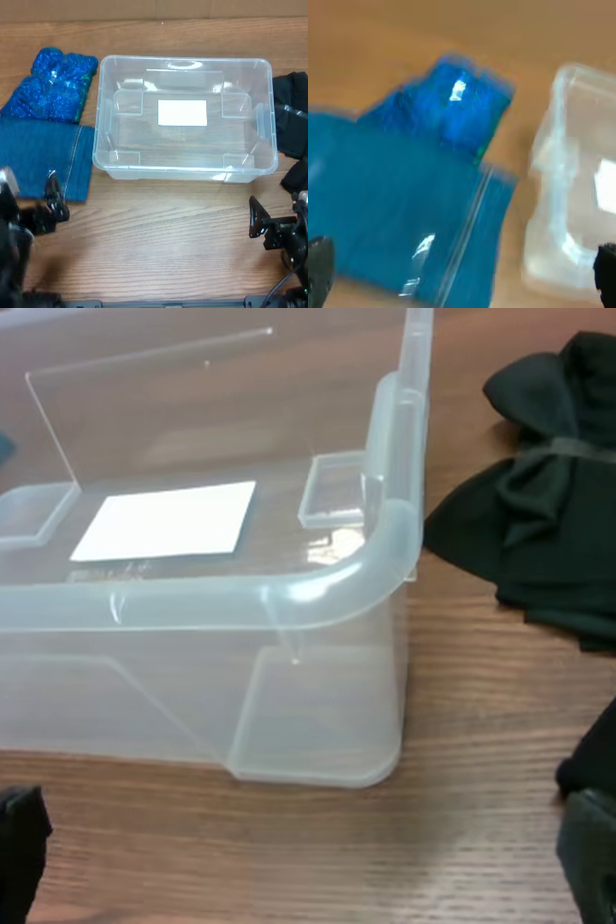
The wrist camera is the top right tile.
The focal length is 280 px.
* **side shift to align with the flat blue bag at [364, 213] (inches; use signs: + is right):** -4.5
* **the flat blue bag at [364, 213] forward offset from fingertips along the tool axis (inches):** 6.8
